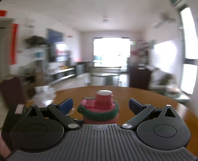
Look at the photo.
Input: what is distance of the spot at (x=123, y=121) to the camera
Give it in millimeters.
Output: roughly 346 millimetres
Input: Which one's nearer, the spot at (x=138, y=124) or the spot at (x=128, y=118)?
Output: the spot at (x=138, y=124)
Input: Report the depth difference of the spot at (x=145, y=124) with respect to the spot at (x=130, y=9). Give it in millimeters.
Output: roughly -2099 millimetres
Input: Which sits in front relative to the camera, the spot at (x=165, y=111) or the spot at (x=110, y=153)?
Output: the spot at (x=110, y=153)
